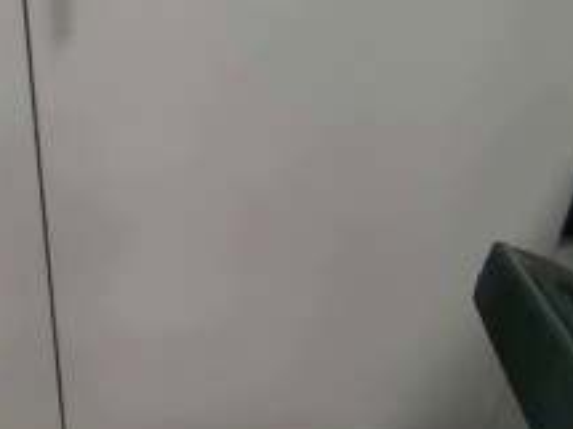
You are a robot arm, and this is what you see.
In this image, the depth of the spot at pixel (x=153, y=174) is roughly 65 cm.
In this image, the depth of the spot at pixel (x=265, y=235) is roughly 70 cm.
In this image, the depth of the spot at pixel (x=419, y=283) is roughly 77 cm.
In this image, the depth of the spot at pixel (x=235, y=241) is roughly 70 cm.
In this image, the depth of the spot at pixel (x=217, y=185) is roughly 66 cm.
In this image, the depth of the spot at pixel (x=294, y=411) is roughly 83 cm.
